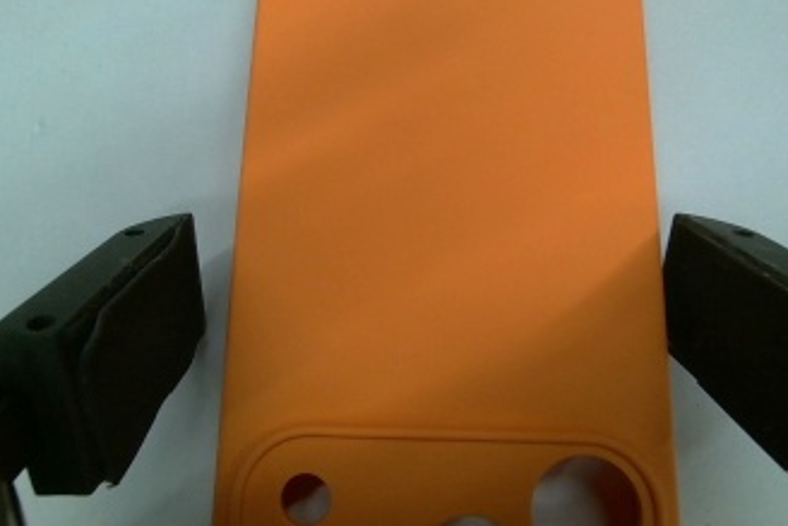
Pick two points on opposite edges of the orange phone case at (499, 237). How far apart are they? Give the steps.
True span ~ 6.8 cm
Edges: (236, 237), (657, 237)
Span in pixels = 657 - 236 = 421 px
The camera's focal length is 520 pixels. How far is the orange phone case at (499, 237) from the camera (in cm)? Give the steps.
Depth = focal length * true span / span in pixels = 520 * 6.8 / 421 = 8.4 cm
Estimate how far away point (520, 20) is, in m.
0.091
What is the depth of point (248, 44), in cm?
11.1
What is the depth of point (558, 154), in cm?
8.7
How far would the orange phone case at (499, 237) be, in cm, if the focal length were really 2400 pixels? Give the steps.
Depth = focal length * true span / span in pixels = 2400 * 6.8 / 421 = 38.8 cm
